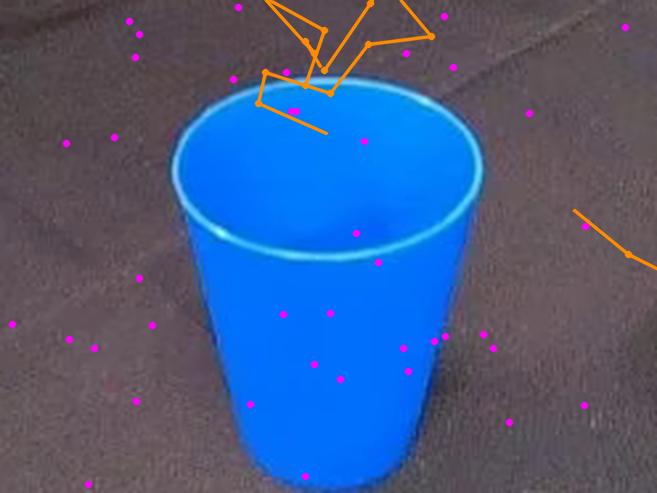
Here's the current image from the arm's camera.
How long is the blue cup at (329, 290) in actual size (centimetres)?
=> 9.4 centimetres
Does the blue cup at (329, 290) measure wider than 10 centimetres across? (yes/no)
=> No
